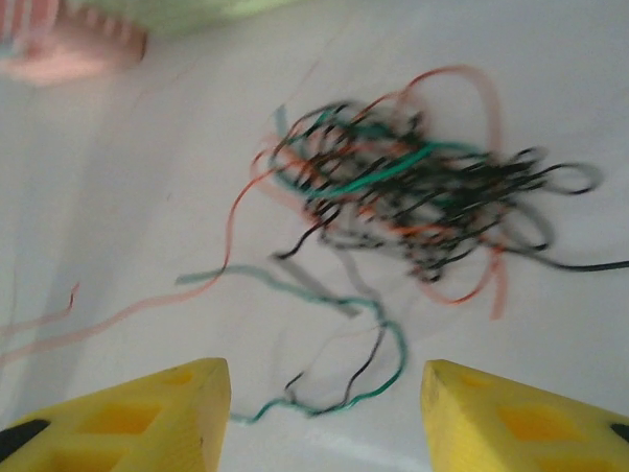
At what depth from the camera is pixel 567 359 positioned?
19.2 centimetres

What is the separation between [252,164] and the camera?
0.303 meters

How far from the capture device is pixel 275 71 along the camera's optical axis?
0.978 feet

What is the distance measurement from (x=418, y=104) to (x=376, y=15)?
0.229 ft

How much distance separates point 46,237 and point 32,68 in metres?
0.176

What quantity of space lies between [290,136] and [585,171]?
0.178m

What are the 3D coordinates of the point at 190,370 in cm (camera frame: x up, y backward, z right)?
(-2.7, -8.4, -2.5)

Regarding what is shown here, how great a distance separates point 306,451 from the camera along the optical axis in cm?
26.2

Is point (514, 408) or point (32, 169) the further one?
point (32, 169)

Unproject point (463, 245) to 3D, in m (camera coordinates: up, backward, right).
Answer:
(-0.005, -0.221, 0.080)

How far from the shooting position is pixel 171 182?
34.8cm

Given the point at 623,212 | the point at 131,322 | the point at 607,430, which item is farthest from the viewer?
the point at 131,322

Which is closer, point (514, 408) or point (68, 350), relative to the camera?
point (514, 408)

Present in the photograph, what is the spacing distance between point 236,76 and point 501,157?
207mm

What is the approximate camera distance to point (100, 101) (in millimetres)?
415

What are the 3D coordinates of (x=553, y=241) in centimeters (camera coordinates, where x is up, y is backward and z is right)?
(-0.3, -19.9, 11.7)

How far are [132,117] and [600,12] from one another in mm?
364

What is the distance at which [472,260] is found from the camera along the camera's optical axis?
8.58 inches

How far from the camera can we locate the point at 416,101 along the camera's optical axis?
24.1cm

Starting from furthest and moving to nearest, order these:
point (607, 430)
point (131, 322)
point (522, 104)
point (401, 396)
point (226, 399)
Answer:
point (131, 322)
point (401, 396)
point (522, 104)
point (226, 399)
point (607, 430)

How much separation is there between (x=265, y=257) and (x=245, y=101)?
12.1 cm

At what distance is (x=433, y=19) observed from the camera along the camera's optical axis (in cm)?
23.8

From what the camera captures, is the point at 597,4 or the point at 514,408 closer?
the point at 514,408
